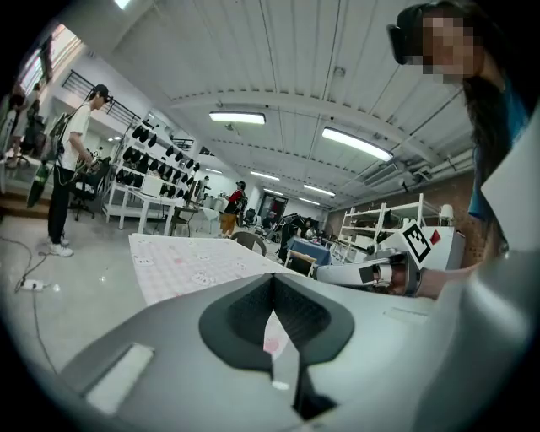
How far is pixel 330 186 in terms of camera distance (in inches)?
177.50

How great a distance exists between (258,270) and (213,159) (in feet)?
19.164

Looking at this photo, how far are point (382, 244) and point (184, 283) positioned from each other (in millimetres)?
518

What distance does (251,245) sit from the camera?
189.1 centimetres

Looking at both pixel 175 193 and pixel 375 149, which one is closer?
pixel 375 149

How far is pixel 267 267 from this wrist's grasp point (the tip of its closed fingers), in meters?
0.658

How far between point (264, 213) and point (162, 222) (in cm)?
363.5

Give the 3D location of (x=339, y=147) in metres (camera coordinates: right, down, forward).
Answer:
(1.473, -1.427, 2.401)

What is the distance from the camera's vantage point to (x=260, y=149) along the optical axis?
11.818 ft

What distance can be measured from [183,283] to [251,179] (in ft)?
16.232

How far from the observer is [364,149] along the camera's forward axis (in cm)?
167.0

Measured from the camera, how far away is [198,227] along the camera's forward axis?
11.541 ft

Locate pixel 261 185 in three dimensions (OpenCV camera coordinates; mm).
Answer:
(-436, -1149, 5195)

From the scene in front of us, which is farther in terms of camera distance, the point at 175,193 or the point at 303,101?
the point at 175,193

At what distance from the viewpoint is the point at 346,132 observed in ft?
6.247

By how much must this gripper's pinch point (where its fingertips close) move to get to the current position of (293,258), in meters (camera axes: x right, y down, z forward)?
(0.285, 0.570, 1.555)

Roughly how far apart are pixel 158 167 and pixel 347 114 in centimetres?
354.7

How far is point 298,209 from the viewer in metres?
5.079

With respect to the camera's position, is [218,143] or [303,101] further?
[218,143]

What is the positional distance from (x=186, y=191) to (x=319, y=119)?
3.533m

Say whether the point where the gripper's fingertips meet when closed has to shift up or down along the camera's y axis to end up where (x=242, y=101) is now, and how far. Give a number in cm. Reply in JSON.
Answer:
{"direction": "up", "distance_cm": 186.9}

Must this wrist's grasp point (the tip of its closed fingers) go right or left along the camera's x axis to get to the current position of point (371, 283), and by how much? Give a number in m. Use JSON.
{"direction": "right", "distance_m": 0.112}

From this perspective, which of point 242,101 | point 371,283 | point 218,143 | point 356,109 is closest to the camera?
point 371,283

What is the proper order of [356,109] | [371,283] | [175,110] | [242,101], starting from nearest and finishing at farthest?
[371,283], [356,109], [242,101], [175,110]

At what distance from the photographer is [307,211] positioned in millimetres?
5024

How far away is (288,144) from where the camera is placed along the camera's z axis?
9.827 ft

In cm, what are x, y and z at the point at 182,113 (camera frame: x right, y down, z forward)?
(-229.9, -257.5, 239.1)
